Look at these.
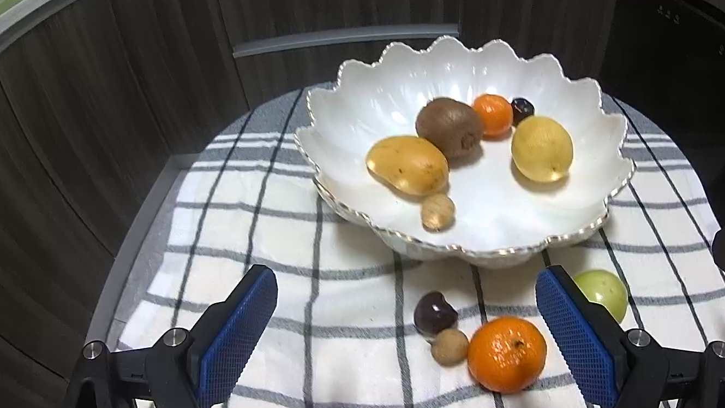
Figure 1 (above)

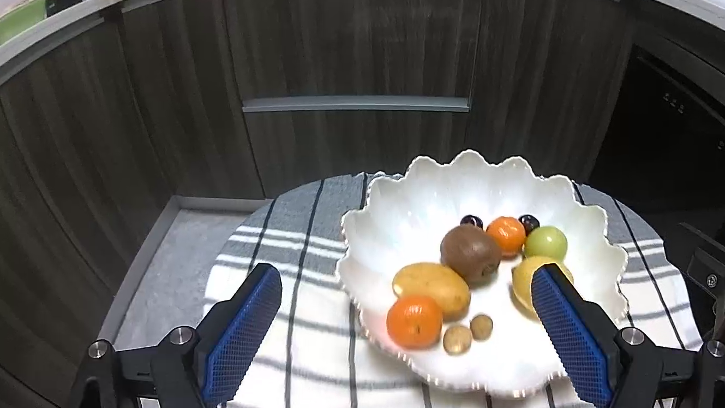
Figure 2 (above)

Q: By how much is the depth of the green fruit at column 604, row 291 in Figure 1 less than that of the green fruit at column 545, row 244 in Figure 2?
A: 0.147 meters
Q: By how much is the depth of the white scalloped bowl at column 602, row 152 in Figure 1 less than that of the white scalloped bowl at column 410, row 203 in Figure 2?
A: 0.125 meters
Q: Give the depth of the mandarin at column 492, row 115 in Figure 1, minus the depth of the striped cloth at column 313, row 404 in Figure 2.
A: 0.083 meters
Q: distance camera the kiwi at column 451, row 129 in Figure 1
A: approx. 0.281 meters
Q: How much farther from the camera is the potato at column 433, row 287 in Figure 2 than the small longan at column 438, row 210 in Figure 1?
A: 0.046 meters
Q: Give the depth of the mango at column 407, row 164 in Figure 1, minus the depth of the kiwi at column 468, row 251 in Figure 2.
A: -0.046 meters
